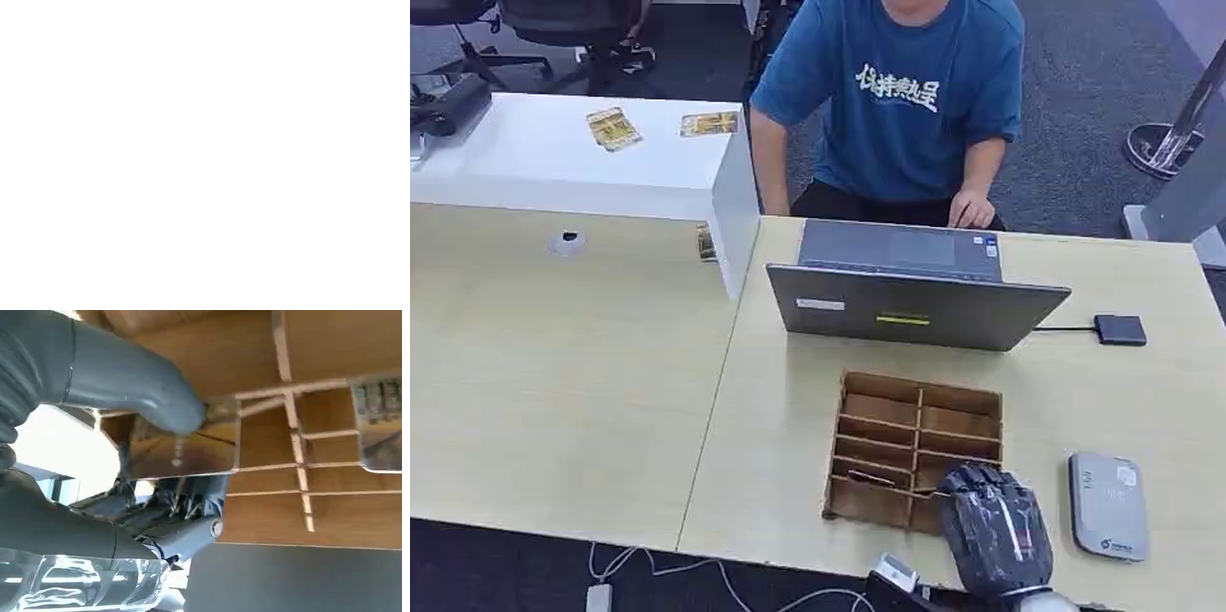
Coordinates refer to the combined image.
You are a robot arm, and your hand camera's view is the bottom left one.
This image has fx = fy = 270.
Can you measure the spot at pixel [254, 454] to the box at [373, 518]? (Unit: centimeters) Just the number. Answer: 10.7
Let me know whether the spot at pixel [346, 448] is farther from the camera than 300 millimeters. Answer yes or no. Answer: No
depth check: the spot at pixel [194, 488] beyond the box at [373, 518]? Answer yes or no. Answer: No
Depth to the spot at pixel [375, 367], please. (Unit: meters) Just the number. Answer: 0.107
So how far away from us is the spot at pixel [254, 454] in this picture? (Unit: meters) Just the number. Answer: 0.173
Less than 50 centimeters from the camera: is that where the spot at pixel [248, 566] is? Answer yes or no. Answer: Yes
